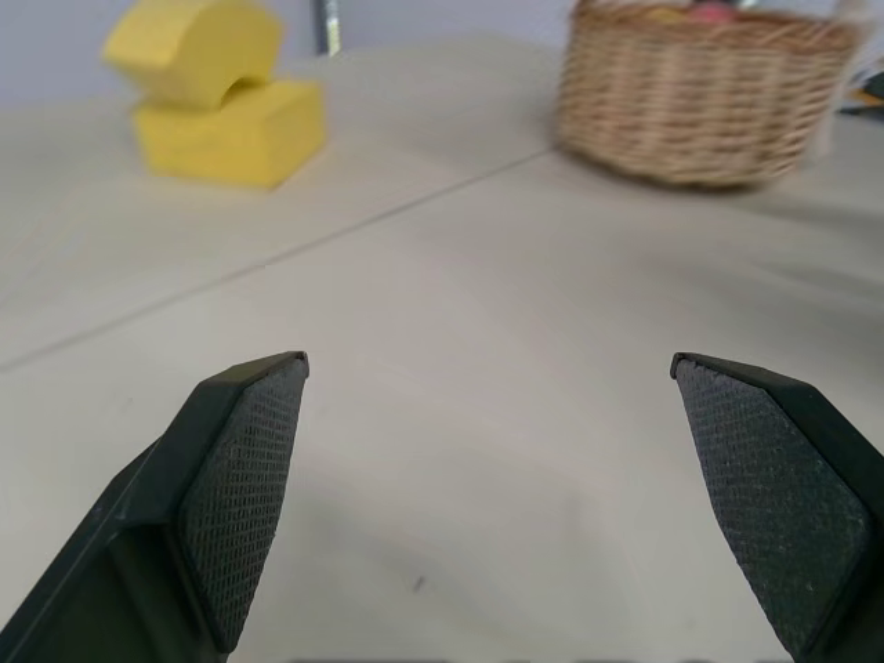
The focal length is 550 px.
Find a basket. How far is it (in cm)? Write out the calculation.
Position in the image: (705, 105)
Edge pixels: (558, 95), (846, 95)
Size in pixels = 846 - 558 = 288 px
True size ≈ 19.6 cm
Depth = focal length * true size / size in pixels = 550 * 19.6 / 288 = 37.4 cm
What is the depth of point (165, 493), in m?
0.060
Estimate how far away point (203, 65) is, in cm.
35.3
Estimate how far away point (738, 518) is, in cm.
8.3
